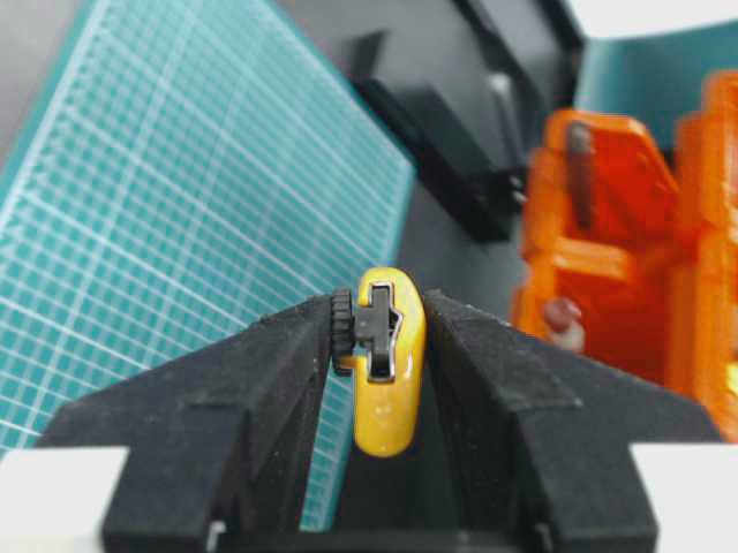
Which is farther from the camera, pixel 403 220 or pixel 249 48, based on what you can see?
pixel 403 220

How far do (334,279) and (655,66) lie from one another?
54.0 cm

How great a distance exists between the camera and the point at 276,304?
46.5 cm

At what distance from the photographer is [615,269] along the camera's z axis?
42.3 cm

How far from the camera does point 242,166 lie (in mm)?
453

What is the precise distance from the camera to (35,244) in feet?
1.105

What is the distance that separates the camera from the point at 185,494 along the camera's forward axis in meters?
0.076

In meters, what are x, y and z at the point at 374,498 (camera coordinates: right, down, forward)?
(0.007, 0.156, 0.556)

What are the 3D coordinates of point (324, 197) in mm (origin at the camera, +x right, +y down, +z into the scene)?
(-28, -62, 517)

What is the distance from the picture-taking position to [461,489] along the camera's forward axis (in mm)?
125

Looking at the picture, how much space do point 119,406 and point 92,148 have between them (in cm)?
31.2

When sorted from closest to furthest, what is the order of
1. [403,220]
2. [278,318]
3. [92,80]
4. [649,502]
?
1. [649,502]
2. [278,318]
3. [92,80]
4. [403,220]

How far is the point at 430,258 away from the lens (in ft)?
2.086

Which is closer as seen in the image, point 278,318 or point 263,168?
point 278,318

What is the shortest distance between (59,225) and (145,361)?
0.084 meters

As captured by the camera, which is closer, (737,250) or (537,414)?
(537,414)

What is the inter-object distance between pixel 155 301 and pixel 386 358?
28.3 cm

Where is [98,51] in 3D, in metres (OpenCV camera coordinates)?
(-0.130, -0.116, 0.367)

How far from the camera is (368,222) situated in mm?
552

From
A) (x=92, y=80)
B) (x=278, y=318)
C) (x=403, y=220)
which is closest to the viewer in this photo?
(x=278, y=318)

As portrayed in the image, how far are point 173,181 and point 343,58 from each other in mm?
182

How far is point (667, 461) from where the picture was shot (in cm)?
8.0

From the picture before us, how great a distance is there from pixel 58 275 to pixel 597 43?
0.759 metres
